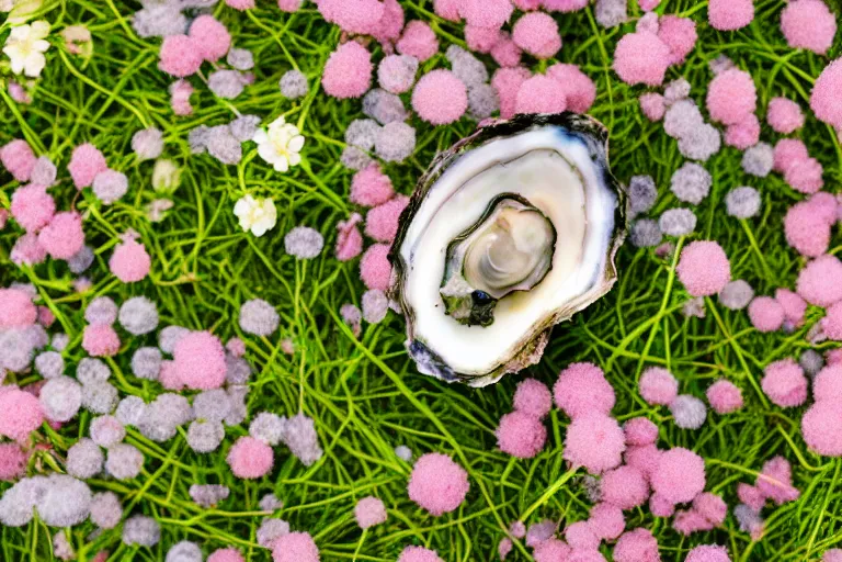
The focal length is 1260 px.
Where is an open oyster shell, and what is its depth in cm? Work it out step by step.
Position in the image: (505, 245)
Edges: (424, 372), (587, 117)
Apparent span = sqrt((587 - 424)^2 + (372 - 117)^2) = 303 px
Physical span ≈ 9.3 cm
Depth = focal length * physical span / apparent span = 1260 * 9.3 / 303 = 38.7 cm
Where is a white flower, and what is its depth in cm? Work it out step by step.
Position in the image: (280, 144)
Edges: (269, 125), (292, 165)
Apparent span = sqrt((292 - 269)^2 + (165 - 125)^2) = 46 px
Physical span ≈ 1.5 cm
Depth = focal length * physical span / apparent span = 1260 * 1.5 / 46 = 41.1 cm
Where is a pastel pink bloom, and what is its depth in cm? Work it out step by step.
Position in the image: (437, 483)
Edges: (418, 459), (456, 507)
Apparent span = sqrt((456 - 418)^2 + (507 - 459)^2) = 61 px
Physical span ≈ 1.9 cm
Depth = focal length * physical span / apparent span = 1260 * 1.9 / 61 = 39.2 cm
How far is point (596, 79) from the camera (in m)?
0.410
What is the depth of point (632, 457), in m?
0.396
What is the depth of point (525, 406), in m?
0.398
